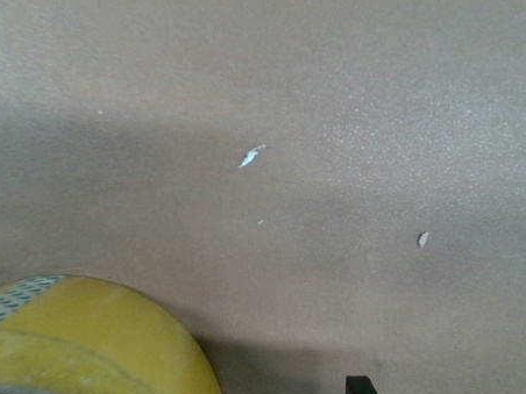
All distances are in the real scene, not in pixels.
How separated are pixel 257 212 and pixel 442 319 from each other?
0.241 feet

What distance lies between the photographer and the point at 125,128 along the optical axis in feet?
0.468

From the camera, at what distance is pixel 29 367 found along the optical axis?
103mm

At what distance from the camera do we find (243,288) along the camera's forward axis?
0.489 feet

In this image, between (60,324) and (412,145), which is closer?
(60,324)

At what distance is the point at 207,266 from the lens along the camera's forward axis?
0.148m

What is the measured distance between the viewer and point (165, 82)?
14.2cm

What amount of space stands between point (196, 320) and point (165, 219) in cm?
3.6

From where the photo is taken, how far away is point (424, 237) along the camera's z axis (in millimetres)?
150

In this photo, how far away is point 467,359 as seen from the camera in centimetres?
15.5

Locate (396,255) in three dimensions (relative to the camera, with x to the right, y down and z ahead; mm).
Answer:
(44, 20, 150)

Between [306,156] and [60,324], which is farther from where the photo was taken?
[306,156]

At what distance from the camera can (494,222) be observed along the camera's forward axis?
151mm

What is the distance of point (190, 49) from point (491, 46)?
0.094 metres

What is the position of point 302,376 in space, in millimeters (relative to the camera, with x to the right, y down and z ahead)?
(13, 62, 153)

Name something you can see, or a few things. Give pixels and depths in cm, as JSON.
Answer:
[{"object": "yellow wall", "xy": [109, 350], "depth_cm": 11.0}]

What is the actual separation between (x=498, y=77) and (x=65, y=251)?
15.0 cm

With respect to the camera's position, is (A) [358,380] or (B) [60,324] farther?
(A) [358,380]
